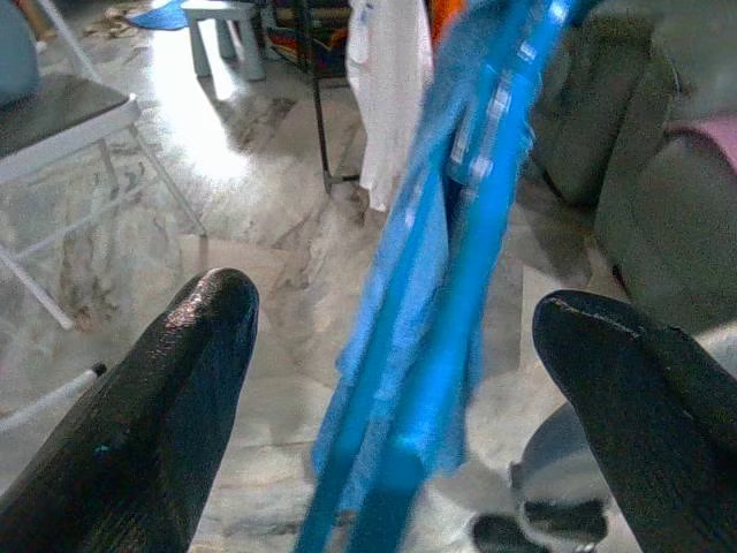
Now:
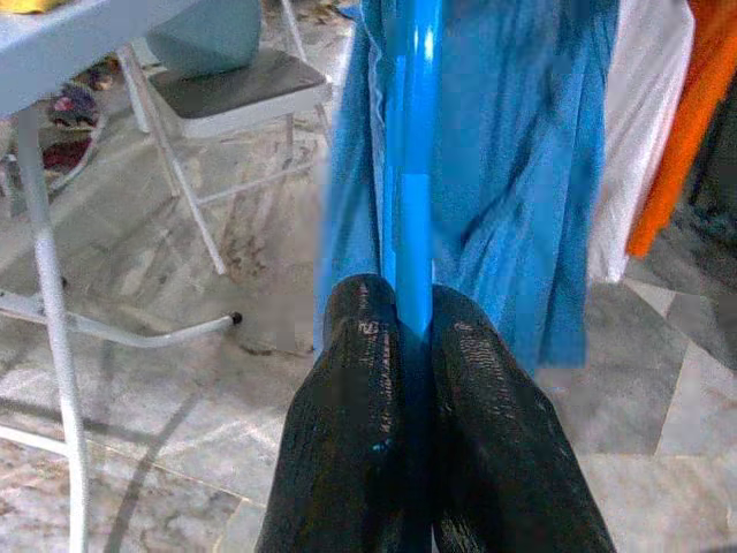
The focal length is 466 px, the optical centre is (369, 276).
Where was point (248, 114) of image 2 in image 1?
[48, 150]
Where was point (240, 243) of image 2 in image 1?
[82, 290]
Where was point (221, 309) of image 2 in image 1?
[79, 365]
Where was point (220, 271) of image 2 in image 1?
[66, 326]
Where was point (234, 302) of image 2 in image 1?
[92, 353]
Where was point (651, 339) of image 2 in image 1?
[495, 273]
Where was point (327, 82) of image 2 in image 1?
[131, 100]
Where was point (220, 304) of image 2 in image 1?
[76, 360]
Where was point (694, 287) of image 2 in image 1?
[519, 221]
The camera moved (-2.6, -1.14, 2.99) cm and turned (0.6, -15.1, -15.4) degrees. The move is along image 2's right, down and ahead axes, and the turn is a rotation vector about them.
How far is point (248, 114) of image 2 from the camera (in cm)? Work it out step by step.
Match in image 1: (48, 150)
Lens distortion: small
With the camera's turn undone = (48, 150) rotated by (-0.6, 15.1, 15.4) degrees = (241, 114)
Parallax in x = 241 - 248 = -7 px, too small to triangulate
Depth by eye ≈ 102.4 cm
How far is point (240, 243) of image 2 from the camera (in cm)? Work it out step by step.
Match in image 1: (82, 290)
Lens distortion: small
With the camera's turn undone = (82, 290) rotated by (-0.6, 15.1, 15.4) degrees = (235, 240)
Parallax in x = 235 - 240 = -5 px, too small to triangulate
Depth by eye ≈ 130.3 cm
